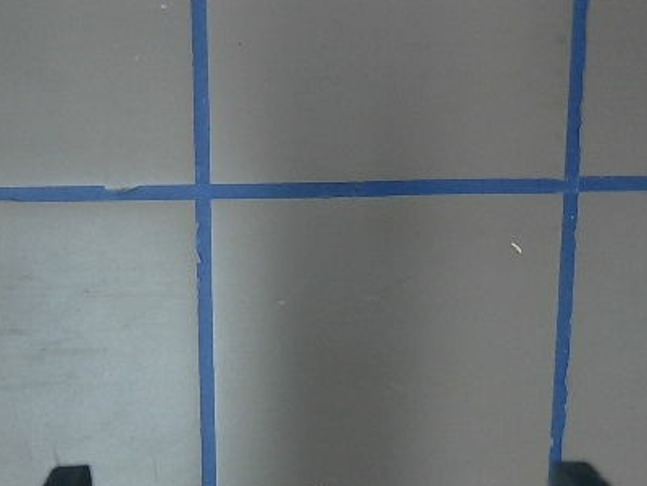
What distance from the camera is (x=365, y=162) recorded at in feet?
1.616

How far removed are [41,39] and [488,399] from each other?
37.3 centimetres

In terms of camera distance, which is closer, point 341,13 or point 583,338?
point 341,13

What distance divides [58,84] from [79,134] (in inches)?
1.31

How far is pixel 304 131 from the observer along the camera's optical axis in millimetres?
488

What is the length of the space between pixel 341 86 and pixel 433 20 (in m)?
0.069

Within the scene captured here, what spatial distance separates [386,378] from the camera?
50.7 centimetres

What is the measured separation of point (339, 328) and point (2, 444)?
242mm

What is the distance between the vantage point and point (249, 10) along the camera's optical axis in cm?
47.8

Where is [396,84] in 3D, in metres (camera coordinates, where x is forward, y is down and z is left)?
(0.490, -0.099, -0.045)

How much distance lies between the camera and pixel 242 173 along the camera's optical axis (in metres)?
0.487

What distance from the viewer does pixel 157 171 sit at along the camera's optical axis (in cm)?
48.2

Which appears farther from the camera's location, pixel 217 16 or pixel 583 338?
pixel 583 338

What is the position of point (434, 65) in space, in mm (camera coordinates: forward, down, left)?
(491, -111, -69)

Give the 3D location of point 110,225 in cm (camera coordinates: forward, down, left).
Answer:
(48.3, -1.2, 13.8)

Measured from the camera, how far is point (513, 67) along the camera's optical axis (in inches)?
19.47

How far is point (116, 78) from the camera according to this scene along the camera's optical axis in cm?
47.5

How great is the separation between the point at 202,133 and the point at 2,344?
0.193 m

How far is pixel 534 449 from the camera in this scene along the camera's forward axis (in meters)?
0.519

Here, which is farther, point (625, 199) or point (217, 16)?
point (625, 199)

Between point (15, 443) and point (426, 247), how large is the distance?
0.306 meters
